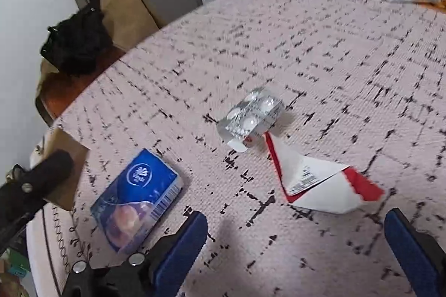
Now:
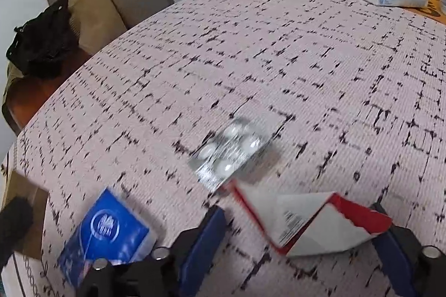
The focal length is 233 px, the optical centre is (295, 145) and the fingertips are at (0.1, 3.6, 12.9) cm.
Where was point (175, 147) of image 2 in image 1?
[205, 118]
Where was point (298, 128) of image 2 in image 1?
[308, 102]
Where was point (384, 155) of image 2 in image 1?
[381, 123]
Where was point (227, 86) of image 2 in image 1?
[251, 71]
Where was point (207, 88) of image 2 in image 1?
[233, 74]
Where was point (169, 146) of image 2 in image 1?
[199, 118]
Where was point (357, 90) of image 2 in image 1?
[362, 73]
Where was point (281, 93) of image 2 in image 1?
[296, 76]
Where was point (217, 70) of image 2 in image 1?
[243, 59]
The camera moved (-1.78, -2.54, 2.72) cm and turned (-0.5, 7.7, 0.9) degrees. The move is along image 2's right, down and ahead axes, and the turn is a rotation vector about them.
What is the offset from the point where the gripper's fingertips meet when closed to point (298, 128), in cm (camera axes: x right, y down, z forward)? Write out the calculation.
Match in image 1: (308, 102)
Lens distortion: small
With the camera's turn undone = (308, 102) rotated by (0.5, -7.7, -0.9) degrees = (276, 100)
Disparity in y = 100 - 128 = -28 px
Pixels from centre = 100 - 145 = -45 px
Depth = (focal length × move down - pixels from centre × move ahead) / disparity = (233 × (-2.54) - (-45) × 2.72) / (-28) = (-591.82 - (-122.4)) / (-28) = -469.42 / (-28) = 16.8 cm
Right of the camera = (x - centre x) × depth / focal length = (298 - 295) × 16.8 / 233 = 0.2 cm
Down from the camera = (y - centre y) × depth / focal length = (128 - 145) × 16.8 / 233 = -1.2 cm
From the fingertips = (right, down, depth) - fingertips = (0.2, -1.2, 16.8) - (0.1, 3.6, 12.9) = (0.1, -4.8, 3.9) cm
If I closed now, would that point be between the fingertips? no
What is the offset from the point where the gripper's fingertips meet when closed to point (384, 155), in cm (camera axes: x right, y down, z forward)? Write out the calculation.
Match in image 1: (381, 123)
Lens distortion: small
With the camera's turn undone = (381, 123) rotated by (0.5, -7.7, -0.9) degrees = (347, 121)
Disparity in x = 347 - 384 = -37 px
Pixels from centre = 347 - 295 = 52 px
Depth = (focal length × move right - pixels from centre × move ahead) / disparity = (233 × (-1.78) - 52 × 2.72) / (-37) = (-414.74 - 141.44) / (-37) = -556.18 / (-37) = 15.0 cm
Right of the camera ≈ 6.1 cm
Down from the camera ≈ 0.6 cm
From the fingertips = (right, down, depth) - fingertips = (6.1, 0.6, 15.0) - (0.1, 3.6, 12.9) = (6.0, -3.0, 2.1) cm
If I closed now, would that point be between the fingertips? no
